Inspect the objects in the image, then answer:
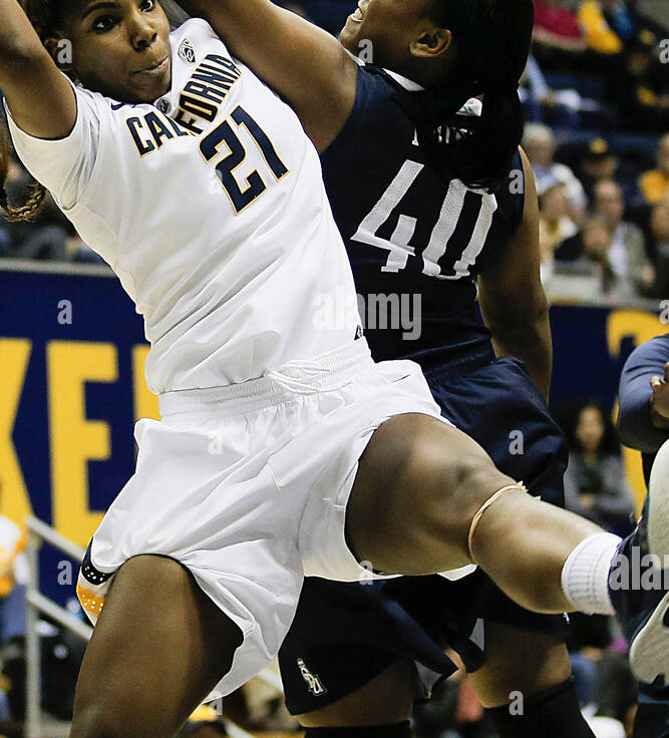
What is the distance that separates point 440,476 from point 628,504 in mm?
6220

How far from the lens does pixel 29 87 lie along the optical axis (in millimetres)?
3351

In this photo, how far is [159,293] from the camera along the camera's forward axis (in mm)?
3627

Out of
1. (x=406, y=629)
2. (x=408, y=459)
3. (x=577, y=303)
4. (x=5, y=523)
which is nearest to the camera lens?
(x=408, y=459)

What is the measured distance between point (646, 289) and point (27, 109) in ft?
24.6

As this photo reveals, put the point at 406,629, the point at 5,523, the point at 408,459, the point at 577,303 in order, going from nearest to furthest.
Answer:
the point at 408,459 < the point at 406,629 < the point at 5,523 < the point at 577,303

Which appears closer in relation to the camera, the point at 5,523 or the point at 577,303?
the point at 5,523

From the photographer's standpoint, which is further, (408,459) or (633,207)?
(633,207)

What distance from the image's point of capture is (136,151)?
352 centimetres

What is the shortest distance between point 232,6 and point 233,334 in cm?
66

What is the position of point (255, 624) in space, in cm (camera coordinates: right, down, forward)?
(-14, 47, 345)

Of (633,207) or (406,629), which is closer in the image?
(406,629)

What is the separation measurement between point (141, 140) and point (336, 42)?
56 centimetres

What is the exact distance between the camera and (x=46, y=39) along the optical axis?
376 centimetres

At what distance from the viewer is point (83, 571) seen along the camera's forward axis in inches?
144

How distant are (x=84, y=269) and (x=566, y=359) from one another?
8.51 ft

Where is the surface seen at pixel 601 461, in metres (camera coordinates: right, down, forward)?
(1.34, 0.46, 9.40)

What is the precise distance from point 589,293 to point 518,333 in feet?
19.1

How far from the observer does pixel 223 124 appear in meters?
3.62

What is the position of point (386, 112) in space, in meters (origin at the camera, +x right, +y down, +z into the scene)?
(0.11, -0.53, 3.91)

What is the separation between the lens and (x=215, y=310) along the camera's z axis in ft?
11.7

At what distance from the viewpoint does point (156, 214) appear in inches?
140

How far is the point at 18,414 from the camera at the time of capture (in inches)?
326
